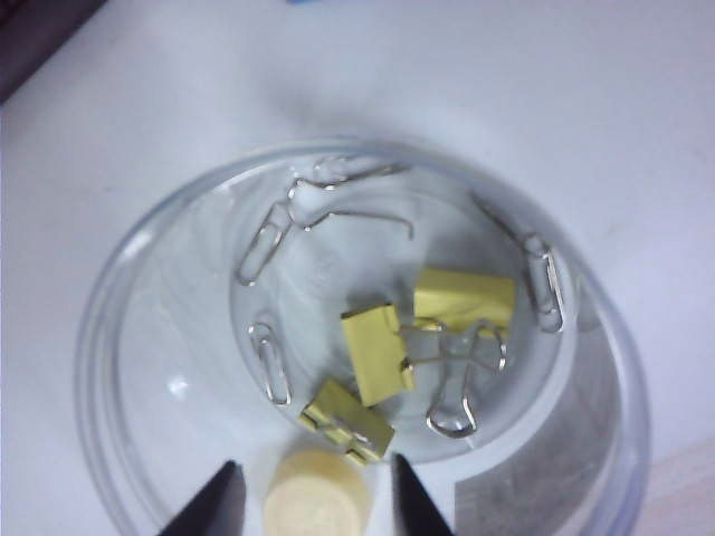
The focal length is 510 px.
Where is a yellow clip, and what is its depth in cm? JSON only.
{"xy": [333, 413], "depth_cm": 14.6}
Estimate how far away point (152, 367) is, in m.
0.163
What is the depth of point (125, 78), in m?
0.144
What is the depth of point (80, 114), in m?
0.149
